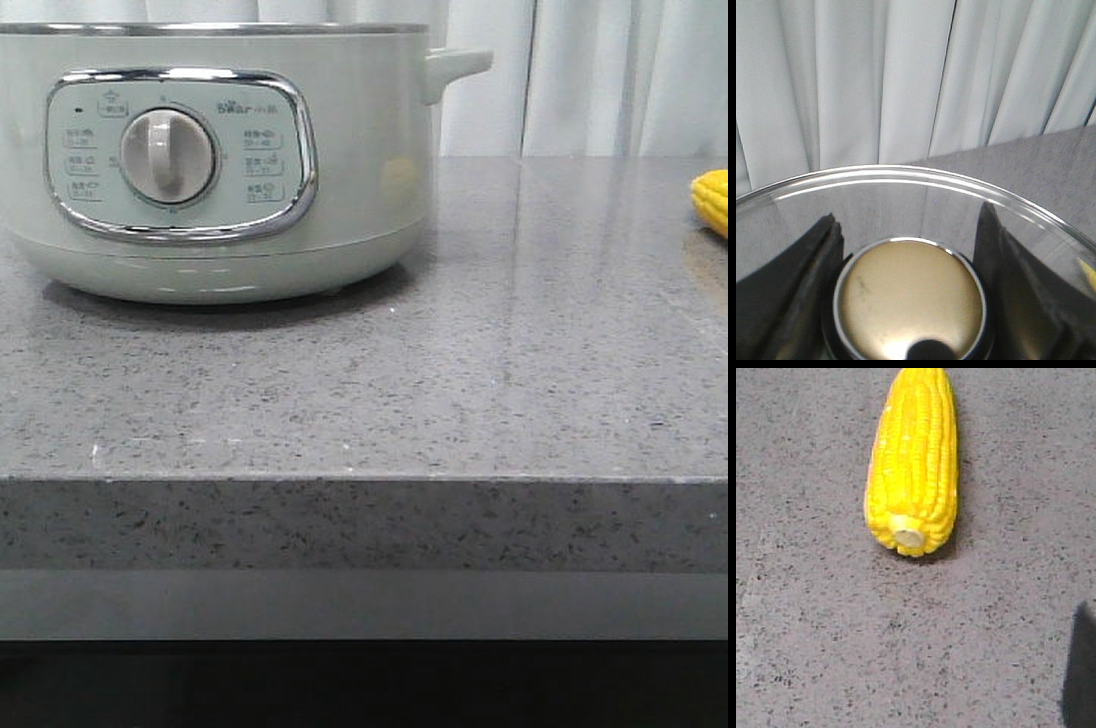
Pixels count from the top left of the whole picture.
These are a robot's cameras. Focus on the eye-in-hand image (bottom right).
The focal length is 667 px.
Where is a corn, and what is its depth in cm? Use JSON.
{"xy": [914, 453], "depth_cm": 37.3}
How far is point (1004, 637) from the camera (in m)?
0.335
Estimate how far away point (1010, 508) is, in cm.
40.1
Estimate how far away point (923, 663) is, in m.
0.328
